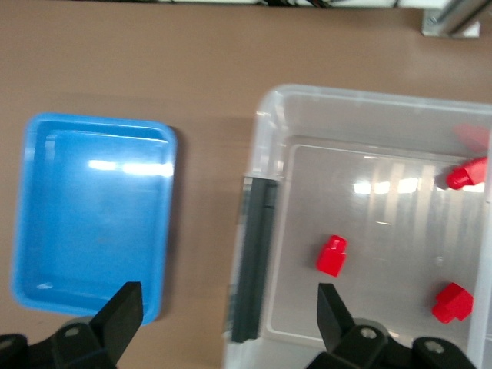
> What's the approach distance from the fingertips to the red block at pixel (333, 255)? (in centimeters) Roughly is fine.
27 cm in the pointing direction.
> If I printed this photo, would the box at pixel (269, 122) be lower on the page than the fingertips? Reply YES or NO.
NO.
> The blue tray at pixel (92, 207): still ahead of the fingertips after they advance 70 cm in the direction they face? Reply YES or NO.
NO
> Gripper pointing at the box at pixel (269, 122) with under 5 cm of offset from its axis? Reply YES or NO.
NO
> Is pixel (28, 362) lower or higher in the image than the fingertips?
In the image, pixel (28, 362) appears lower than the fingertips.
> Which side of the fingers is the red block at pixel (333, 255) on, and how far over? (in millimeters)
From here, 135 mm right.
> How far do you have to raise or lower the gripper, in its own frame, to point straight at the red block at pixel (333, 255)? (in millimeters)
Move 62 mm down.
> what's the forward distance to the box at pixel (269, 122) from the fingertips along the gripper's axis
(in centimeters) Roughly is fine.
17 cm ahead.
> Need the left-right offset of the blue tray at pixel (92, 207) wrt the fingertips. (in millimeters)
Around 262 mm left.
